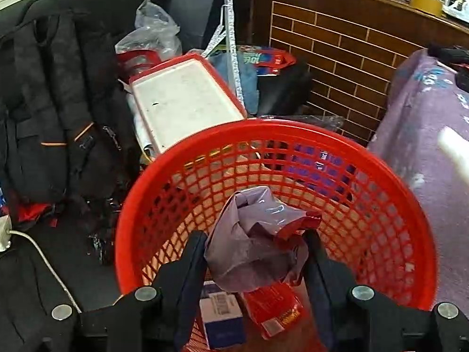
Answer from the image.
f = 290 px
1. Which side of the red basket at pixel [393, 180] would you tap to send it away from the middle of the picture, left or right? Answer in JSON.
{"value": "left"}
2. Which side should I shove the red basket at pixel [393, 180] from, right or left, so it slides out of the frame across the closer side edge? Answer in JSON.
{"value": "left"}
